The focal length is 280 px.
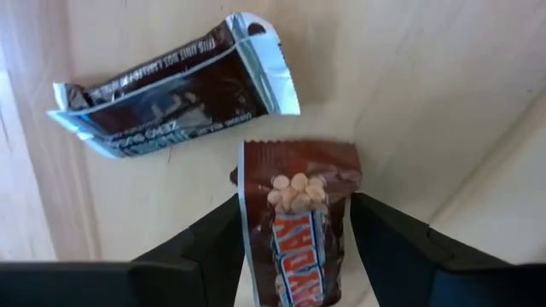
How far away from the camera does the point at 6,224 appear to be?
0.13m

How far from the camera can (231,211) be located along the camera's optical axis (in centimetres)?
8.6

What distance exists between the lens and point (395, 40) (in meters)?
0.08

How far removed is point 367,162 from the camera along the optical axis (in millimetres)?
102

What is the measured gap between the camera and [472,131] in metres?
0.09

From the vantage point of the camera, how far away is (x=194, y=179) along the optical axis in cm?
11.0

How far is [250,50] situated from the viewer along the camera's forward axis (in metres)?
0.07

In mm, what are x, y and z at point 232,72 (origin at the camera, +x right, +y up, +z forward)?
(-12, 23, 75)

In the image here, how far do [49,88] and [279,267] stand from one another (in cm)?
10.0

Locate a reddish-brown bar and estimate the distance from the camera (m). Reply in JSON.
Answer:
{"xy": [298, 230], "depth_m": 0.091}

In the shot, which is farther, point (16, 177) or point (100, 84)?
point (16, 177)

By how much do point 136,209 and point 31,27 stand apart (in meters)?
0.07

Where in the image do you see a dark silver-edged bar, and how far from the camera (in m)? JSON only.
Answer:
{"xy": [171, 89], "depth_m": 0.077}

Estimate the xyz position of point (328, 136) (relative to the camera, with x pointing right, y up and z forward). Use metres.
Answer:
(0.018, 0.007, 0.097)

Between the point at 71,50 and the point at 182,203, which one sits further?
the point at 182,203

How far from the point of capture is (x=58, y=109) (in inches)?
3.75

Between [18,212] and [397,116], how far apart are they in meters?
0.17

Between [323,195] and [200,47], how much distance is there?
0.183 ft

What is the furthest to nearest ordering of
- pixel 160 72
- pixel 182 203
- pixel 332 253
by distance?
pixel 182 203
pixel 332 253
pixel 160 72
